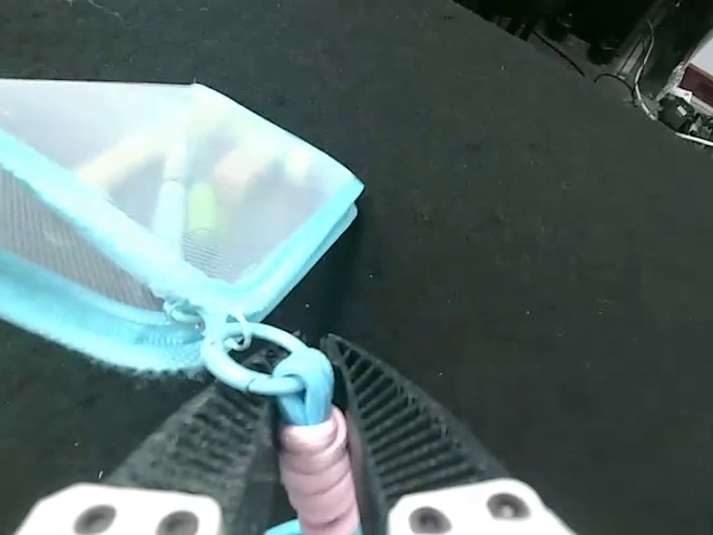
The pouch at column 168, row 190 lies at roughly 249 mm from the camera.
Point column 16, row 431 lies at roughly 229 mm from the camera.
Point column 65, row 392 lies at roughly 238 mm from the camera.
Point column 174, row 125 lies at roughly 281 mm from the camera.
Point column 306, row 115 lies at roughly 320 mm from the camera.
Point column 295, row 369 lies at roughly 112 mm from the camera.
